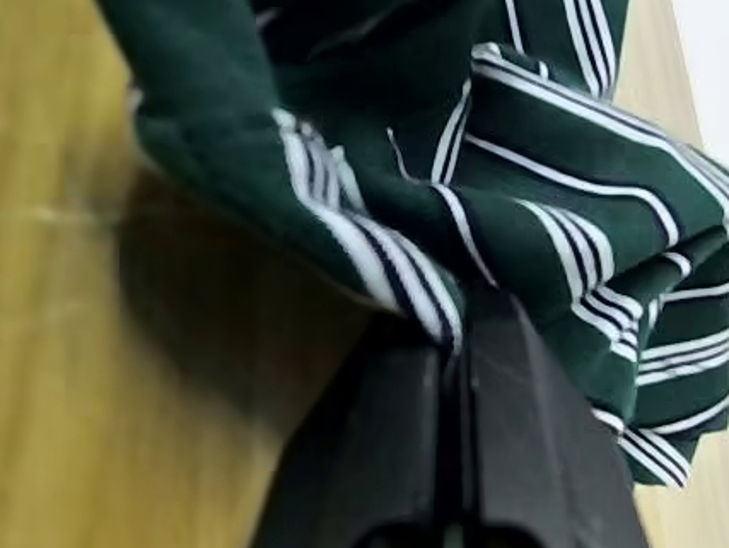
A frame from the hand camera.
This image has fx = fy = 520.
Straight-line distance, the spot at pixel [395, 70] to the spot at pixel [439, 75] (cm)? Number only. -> 1.1
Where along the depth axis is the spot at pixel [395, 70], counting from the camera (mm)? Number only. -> 110
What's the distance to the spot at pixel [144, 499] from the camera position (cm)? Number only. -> 9.4
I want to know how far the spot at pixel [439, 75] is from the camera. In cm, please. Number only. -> 11.3
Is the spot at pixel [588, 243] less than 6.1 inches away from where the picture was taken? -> yep
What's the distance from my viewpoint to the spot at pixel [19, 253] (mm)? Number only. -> 89
